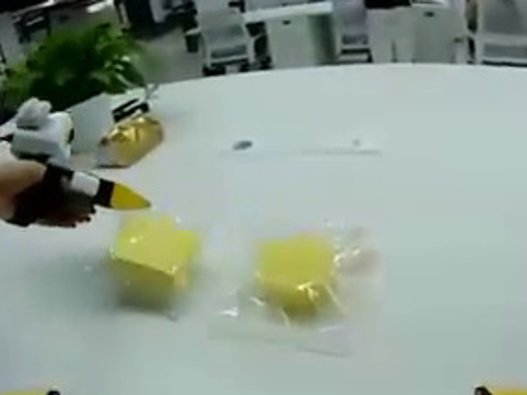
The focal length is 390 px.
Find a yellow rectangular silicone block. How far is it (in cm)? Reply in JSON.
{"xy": [294, 267], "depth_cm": 36.8}
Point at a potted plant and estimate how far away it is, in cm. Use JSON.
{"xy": [84, 63], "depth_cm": 78.5}
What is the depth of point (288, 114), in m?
0.834
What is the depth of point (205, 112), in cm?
96.0
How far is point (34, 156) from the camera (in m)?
0.392
